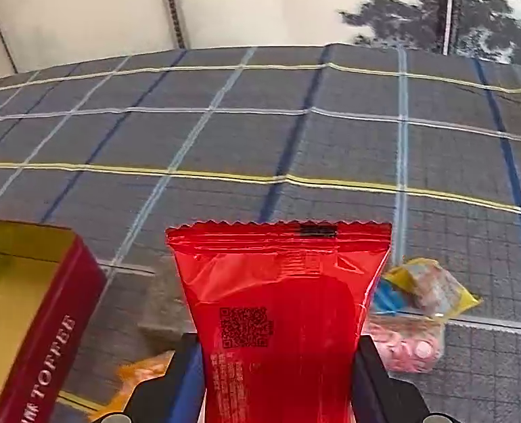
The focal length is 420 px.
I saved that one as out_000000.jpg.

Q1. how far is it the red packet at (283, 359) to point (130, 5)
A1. 0.813 m

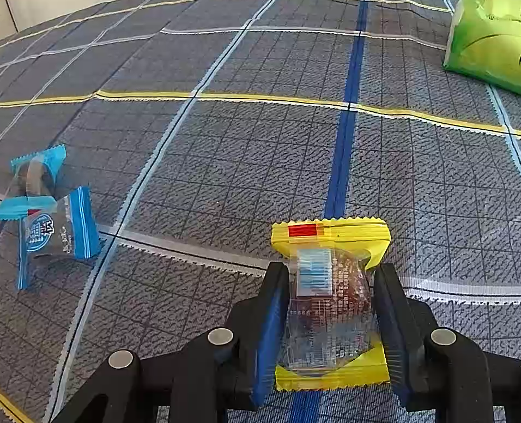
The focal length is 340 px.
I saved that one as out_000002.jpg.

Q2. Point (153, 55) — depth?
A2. 0.271 m

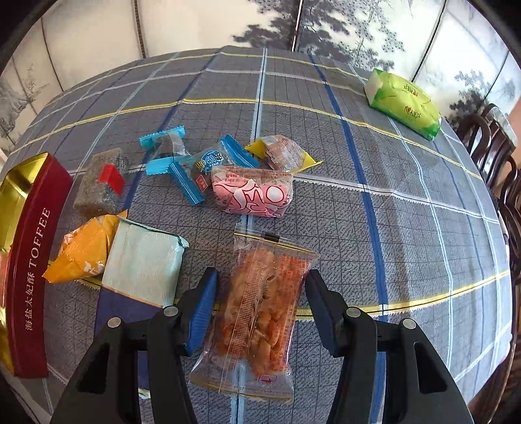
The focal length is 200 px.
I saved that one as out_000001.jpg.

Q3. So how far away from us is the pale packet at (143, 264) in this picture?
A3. 0.109 m

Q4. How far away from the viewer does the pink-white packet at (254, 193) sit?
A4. 0.119 m

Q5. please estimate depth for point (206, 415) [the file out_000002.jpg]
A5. 0.059 m

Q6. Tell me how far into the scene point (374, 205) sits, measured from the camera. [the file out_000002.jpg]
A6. 0.147 m

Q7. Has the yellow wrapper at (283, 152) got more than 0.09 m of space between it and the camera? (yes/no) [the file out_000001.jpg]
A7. Yes

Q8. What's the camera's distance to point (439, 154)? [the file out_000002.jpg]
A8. 0.156 m

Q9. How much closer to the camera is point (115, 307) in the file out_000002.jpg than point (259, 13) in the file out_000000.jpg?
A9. 0.551 m

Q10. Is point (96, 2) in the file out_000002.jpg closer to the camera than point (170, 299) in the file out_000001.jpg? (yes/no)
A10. No

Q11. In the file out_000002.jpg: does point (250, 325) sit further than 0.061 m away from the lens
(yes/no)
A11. Yes

